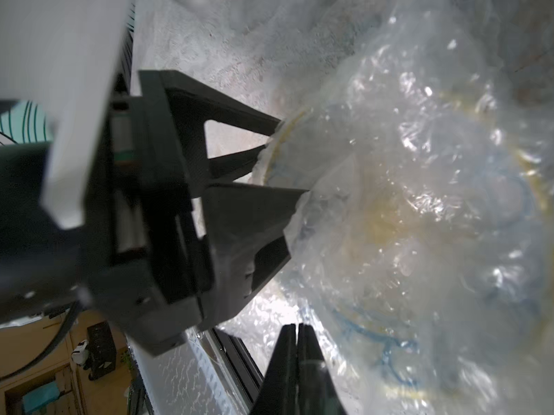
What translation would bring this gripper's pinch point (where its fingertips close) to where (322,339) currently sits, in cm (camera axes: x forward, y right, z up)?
(6.0, 2.4, -3.3)

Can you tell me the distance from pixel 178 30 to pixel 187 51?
0.125 feet

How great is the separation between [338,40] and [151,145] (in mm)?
136

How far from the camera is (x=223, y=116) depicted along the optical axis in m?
0.122

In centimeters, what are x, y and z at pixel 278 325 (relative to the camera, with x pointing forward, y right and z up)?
(21.5, 0.2, -10.1)

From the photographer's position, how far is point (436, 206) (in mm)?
109

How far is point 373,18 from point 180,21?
0.265 metres

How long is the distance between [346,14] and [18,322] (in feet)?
0.764

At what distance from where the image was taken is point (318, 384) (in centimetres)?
6.5

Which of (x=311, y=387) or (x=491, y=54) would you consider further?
(x=491, y=54)

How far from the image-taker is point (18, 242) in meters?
0.073

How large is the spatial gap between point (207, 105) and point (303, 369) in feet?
0.365

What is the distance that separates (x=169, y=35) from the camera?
0.323 meters

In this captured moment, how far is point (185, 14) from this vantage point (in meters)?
0.286

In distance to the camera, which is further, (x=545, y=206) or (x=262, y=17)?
(x=262, y=17)

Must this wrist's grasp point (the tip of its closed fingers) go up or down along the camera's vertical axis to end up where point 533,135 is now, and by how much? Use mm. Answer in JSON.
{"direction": "up", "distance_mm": 79}

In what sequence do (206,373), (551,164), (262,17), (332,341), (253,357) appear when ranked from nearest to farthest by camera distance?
(551,164) → (332,341) → (262,17) → (253,357) → (206,373)

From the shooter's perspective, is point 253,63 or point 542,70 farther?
point 253,63

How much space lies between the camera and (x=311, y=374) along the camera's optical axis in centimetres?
6.9

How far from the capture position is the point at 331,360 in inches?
6.04

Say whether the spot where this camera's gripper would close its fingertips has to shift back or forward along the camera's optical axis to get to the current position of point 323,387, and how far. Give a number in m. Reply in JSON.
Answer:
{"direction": "back", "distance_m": 0.031}

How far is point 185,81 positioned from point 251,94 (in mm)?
110

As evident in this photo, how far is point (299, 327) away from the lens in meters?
0.085

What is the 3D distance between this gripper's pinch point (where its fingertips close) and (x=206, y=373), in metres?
0.308

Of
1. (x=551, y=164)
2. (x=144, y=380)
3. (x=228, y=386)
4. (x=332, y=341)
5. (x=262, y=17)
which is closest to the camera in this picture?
(x=551, y=164)

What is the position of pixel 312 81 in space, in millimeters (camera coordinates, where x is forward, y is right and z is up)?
(166, 26, 85)

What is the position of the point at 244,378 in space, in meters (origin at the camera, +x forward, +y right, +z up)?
(0.268, -0.035, -0.181)
